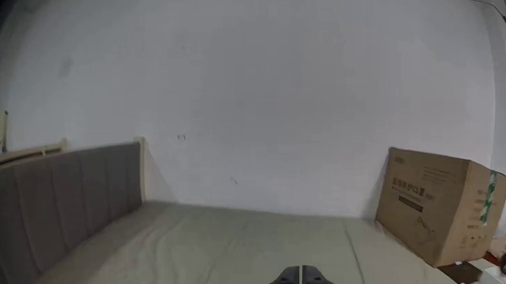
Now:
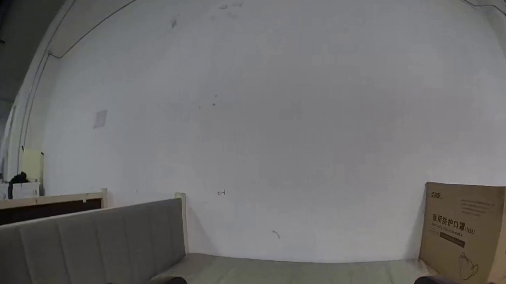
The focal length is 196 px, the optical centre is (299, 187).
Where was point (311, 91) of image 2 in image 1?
[287, 41]
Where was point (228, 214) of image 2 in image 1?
[187, 159]
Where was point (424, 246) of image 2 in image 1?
[382, 208]
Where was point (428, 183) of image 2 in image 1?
[391, 148]
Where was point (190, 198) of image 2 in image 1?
[150, 142]
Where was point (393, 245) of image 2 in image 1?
[350, 203]
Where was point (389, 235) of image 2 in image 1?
[348, 192]
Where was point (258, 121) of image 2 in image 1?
[228, 64]
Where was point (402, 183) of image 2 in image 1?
[366, 143]
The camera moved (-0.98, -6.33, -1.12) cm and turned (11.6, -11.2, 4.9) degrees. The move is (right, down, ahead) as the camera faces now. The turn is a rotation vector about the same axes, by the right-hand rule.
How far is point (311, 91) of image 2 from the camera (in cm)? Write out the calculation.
Match in image 1: (287, 41)
Lens distortion: too large to triangulate
Depth ~ 105.9 cm
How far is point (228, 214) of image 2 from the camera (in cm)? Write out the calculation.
Match in image 1: (187, 159)
Lens distortion: too large to triangulate
Depth ~ 109.9 cm
